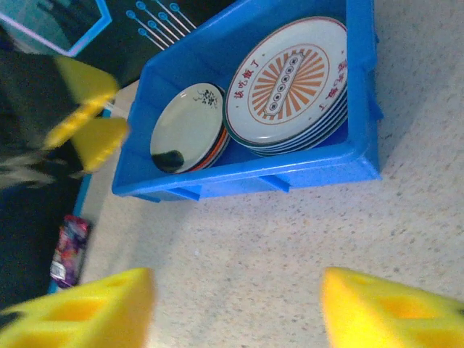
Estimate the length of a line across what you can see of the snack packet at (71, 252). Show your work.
Actual size ≈ 7.1 cm
Endpoints: (55, 248), (85, 256)
Size in the image = √((85 - 55)² + (256 - 248)²) = 31 px
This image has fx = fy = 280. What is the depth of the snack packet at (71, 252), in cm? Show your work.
Depth = focal length · actual size / size in the image = 280 · 7.1 / 31 = 64.1 cm
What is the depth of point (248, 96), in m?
0.383
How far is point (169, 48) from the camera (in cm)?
44.8
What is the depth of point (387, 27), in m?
0.322
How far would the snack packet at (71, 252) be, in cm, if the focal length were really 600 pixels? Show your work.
Depth = focal length · actual size / size in the image = 600 · 7.1 / 31 = 137.4 cm
